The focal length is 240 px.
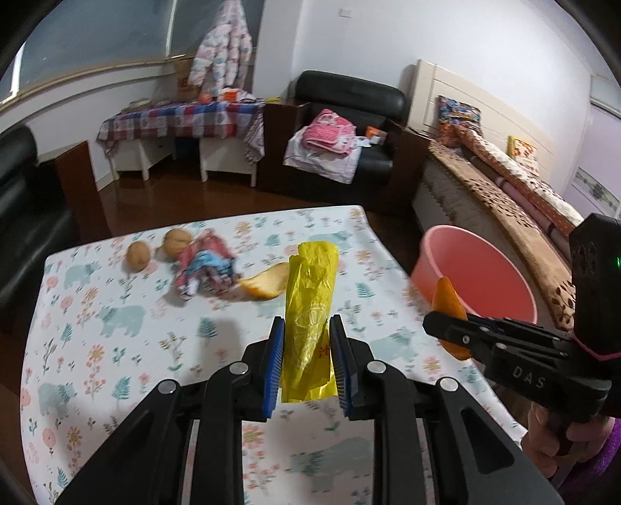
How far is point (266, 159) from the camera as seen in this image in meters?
1.239

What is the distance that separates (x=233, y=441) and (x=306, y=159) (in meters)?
1.252

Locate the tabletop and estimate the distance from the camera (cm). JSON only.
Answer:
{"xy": [117, 350], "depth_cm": 16.3}

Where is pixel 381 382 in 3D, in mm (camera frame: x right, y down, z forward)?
(25, 40, 71)

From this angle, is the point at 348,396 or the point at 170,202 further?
the point at 170,202

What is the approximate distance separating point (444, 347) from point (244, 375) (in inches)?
6.15

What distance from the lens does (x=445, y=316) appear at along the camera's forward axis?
0.150 metres

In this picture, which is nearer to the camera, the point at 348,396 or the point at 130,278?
the point at 348,396

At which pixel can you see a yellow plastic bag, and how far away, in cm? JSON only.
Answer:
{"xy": [311, 303], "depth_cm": 12.1}

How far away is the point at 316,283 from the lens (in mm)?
130

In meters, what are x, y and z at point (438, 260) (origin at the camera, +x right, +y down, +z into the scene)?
(0.231, -0.006, 0.379)

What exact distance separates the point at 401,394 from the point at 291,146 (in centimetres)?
126.3

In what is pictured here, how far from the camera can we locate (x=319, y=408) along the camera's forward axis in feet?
0.555

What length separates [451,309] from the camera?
152mm

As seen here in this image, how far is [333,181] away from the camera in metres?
1.265

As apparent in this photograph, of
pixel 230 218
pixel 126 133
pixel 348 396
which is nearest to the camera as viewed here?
pixel 348 396

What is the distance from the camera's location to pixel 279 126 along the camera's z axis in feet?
3.619

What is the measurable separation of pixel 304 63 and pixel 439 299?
6.432 ft

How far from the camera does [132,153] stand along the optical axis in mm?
1260
